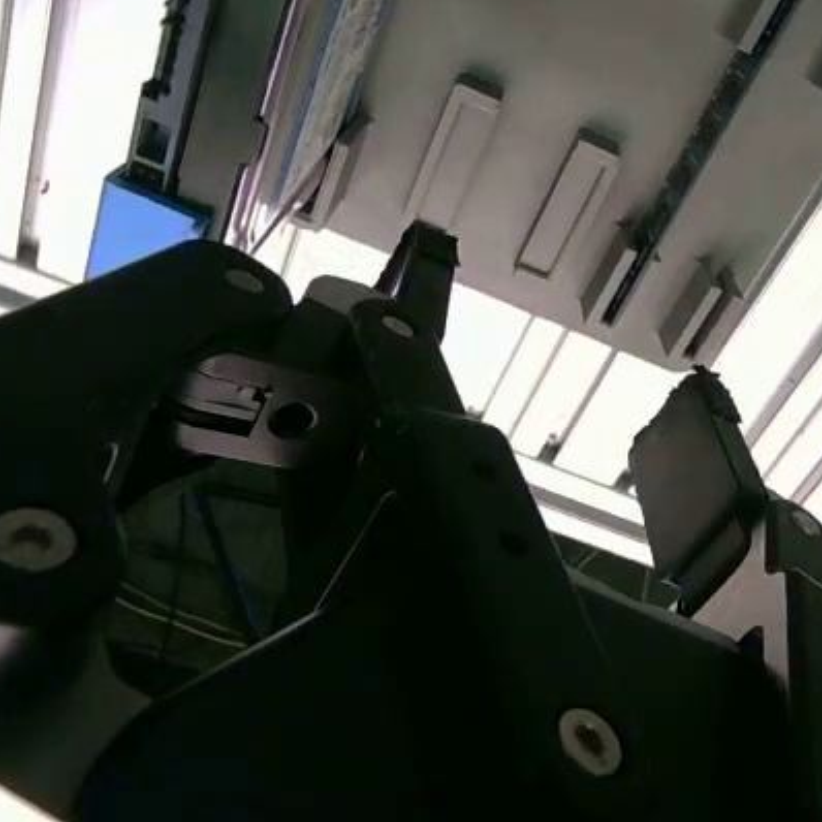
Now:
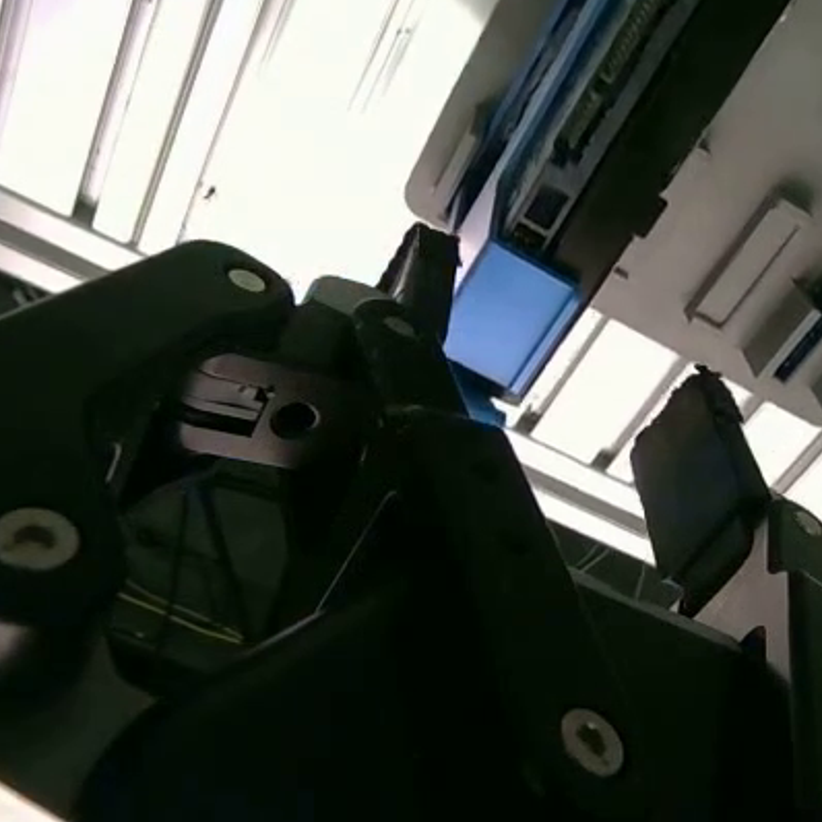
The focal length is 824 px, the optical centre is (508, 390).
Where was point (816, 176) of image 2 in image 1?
[618, 115]
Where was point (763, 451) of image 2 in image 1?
[630, 402]
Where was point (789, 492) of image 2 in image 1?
hidden
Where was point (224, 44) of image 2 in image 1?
[26, 41]
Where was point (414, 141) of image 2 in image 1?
hidden
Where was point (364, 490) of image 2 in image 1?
on the gripper
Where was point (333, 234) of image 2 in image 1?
hidden
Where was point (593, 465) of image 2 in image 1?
hidden
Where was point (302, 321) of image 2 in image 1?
on the gripper
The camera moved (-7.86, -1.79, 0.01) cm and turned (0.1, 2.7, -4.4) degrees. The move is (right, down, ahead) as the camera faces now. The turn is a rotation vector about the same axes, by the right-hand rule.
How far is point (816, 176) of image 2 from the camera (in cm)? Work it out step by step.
In image 1: (618, 115)
Lens distortion: small
Corrected for the turn = (618, 115) rotated by (-0.1, -2.7, 4.4) degrees = (599, 126)
Parallax in x = 599 - 816 = -217 px
Pixels from centre = 599 - 508 = 91 px
Depth = (focal length · move right - pixels from centre · move ahead) / parallax = (824 · (-7.86) - 91 · 0.01) / (-217) = (-6476.64 - 0.91) / (-217) = -6477.55 / (-217) = 29.9 cm
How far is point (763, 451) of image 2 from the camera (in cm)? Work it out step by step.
In image 1: (630, 402)
Lens distortion: small
Corrected for the turn = (630, 402) rotated by (-0.1, -2.7, 4.4) degrees = (589, 411)
Parallax in x = 589 - 763 = -174 px
Pixels from centre = 589 - 508 = 81 px
Depth = (focal length · move right - pixels from centre · move ahead) / parallax = (824 · (-7.86) - 81 · 0.01) / (-174) = (-6476.64 - 0.81) / (-174) = -6477.45 / (-174) = 37.2 cm
